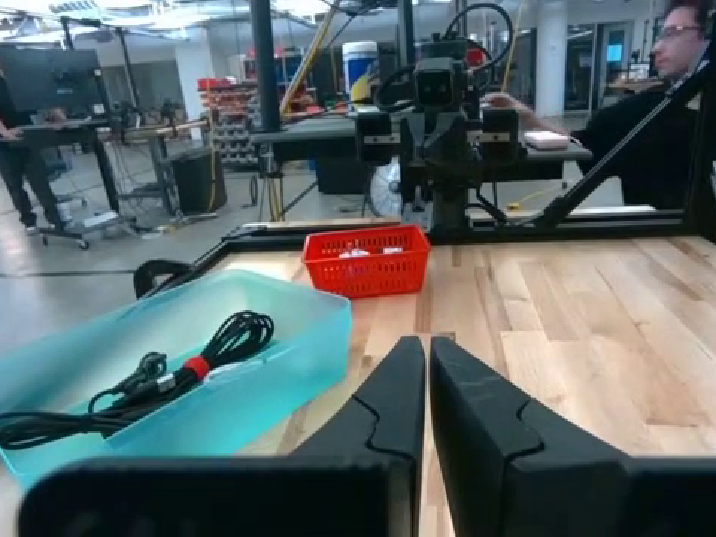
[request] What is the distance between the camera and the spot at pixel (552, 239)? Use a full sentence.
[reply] Looking through the camera, the spot at pixel (552, 239) is about 71.1 cm away.
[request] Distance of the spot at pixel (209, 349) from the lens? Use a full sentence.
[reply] Looking through the camera, the spot at pixel (209, 349) is about 45.8 cm away.
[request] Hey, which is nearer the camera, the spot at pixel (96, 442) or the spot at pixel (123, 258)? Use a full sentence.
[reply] Of the spot at pixel (96, 442) and the spot at pixel (123, 258), nearest the camera position is the spot at pixel (96, 442).
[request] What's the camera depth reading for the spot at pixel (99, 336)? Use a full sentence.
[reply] The camera depth at the spot at pixel (99, 336) is 44.8 cm.
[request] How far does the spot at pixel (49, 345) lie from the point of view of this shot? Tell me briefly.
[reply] The depth of the spot at pixel (49, 345) is 41.9 cm.
